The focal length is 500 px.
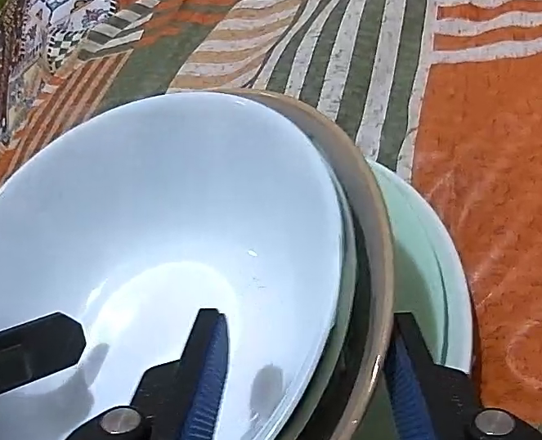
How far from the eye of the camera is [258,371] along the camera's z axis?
0.457 feet

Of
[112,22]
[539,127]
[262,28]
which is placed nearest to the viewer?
[539,127]

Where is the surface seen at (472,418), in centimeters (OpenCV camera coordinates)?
(3.3, 3.4, 7.6)

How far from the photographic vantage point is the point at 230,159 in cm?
15.4

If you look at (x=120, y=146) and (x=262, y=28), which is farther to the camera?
(x=262, y=28)

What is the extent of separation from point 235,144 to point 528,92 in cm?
13.8

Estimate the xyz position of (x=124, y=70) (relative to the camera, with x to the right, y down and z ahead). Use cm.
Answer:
(-13.2, -13.2, 42.5)

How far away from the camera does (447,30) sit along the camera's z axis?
9.94 inches

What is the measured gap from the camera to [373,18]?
0.881 feet

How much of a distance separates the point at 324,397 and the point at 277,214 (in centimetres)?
5.9

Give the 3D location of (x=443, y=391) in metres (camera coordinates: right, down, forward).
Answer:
(0.031, 0.031, 0.084)

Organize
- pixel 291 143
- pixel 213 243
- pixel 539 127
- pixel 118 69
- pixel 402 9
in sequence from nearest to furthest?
pixel 291 143, pixel 213 243, pixel 539 127, pixel 402 9, pixel 118 69

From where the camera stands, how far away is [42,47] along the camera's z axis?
0.689m

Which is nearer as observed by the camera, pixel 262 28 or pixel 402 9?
pixel 402 9

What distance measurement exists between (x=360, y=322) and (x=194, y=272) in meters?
0.077

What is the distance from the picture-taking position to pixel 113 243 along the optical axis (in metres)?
0.179

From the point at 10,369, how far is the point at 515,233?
0.574ft

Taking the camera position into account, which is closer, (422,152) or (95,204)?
(95,204)

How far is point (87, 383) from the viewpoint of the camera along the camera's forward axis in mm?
161

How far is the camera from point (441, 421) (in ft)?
0.253

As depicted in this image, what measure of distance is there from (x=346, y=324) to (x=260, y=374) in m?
0.046

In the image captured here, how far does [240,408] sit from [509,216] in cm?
11.6

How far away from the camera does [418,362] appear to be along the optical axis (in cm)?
9.3
